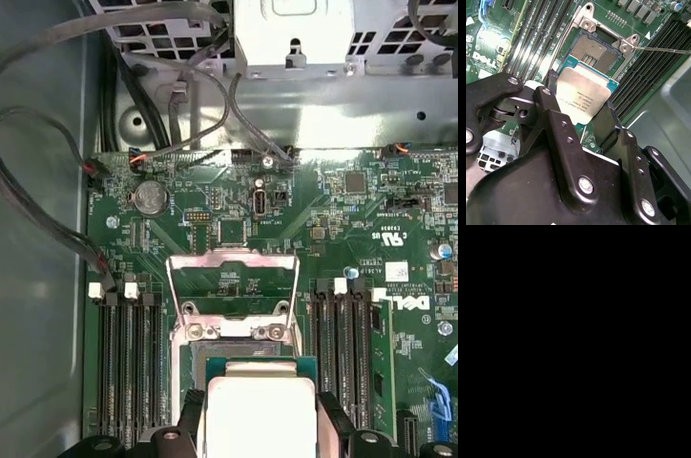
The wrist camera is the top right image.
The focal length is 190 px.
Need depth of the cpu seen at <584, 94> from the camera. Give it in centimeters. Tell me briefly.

The estimated depth of the cpu seen at <584, 94> from the camera is 14.5 centimeters.

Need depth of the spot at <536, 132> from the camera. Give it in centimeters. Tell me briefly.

The estimated depth of the spot at <536, 132> from the camera is 9.2 centimeters.

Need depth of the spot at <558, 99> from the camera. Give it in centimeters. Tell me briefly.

The estimated depth of the spot at <558, 99> from the camera is 14.6 centimeters.

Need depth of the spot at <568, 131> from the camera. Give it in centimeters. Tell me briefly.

The estimated depth of the spot at <568, 131> from the camera is 8.4 centimeters.

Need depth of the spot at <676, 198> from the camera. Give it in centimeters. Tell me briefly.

The estimated depth of the spot at <676, 198> from the camera is 9.7 centimeters.

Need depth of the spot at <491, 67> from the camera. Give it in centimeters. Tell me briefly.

The estimated depth of the spot at <491, 67> from the camera is 20.0 centimeters.

